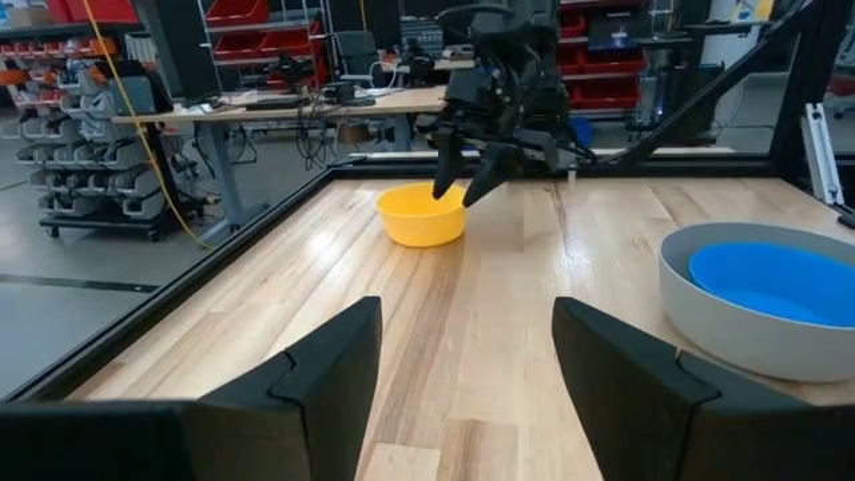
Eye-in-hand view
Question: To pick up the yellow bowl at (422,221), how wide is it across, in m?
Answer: 0.104 metres

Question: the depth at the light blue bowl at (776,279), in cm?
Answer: 36.5 centimetres

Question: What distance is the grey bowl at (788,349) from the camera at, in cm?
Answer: 27.5 centimetres

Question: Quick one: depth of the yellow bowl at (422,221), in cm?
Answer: 51.0 centimetres

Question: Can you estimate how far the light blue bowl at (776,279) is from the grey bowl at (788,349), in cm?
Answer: 11.8 centimetres

